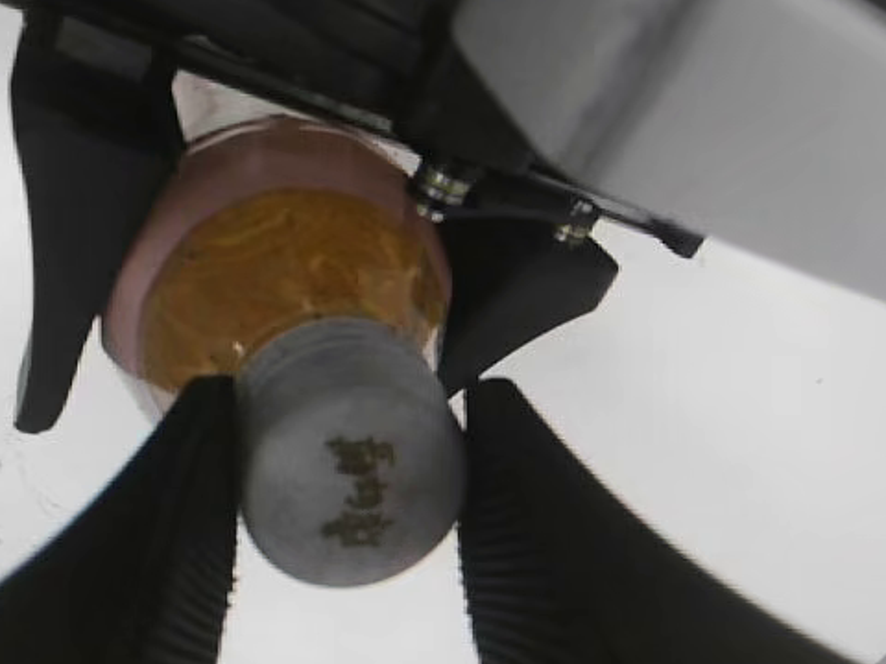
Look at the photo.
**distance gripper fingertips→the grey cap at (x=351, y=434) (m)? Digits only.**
0.019

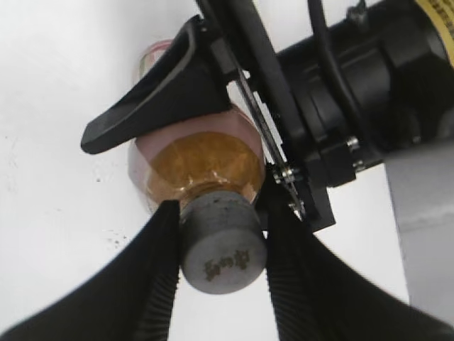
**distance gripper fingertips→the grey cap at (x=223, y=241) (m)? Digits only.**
0.017

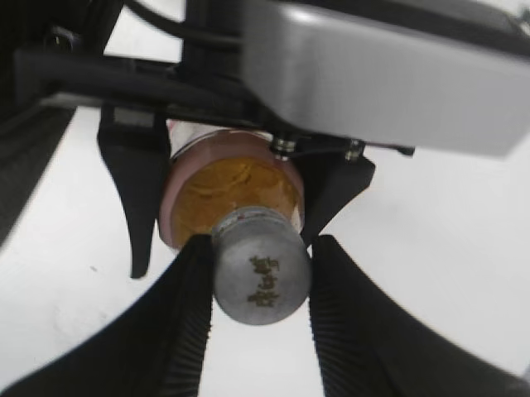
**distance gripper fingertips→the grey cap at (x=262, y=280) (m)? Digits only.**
0.016

